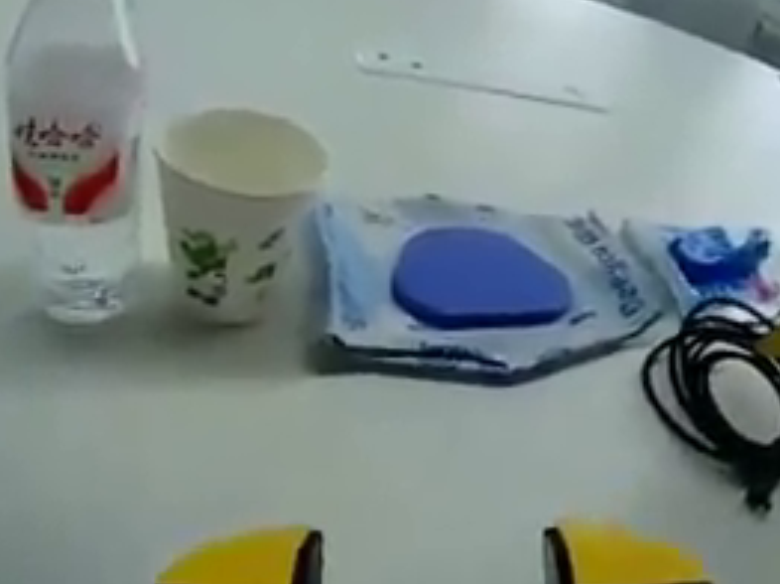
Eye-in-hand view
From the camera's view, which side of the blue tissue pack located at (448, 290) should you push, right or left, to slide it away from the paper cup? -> left
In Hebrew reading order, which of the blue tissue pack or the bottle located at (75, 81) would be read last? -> the bottle
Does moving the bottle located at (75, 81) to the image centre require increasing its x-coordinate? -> yes
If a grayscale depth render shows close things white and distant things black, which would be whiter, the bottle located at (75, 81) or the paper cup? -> the bottle
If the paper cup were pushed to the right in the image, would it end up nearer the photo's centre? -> yes
